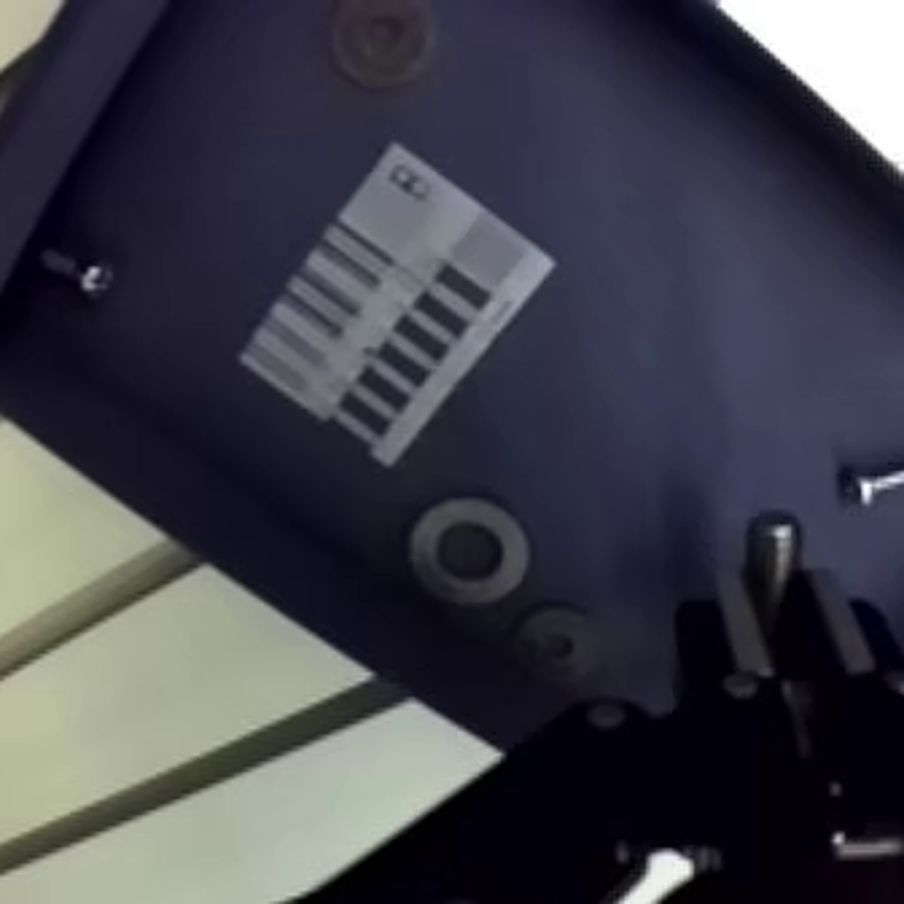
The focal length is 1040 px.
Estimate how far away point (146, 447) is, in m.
0.180
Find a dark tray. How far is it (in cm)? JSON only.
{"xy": [765, 337], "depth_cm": 18.7}
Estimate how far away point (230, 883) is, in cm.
25.0
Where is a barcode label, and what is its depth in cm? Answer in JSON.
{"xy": [418, 275], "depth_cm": 17.9}
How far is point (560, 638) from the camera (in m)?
0.211
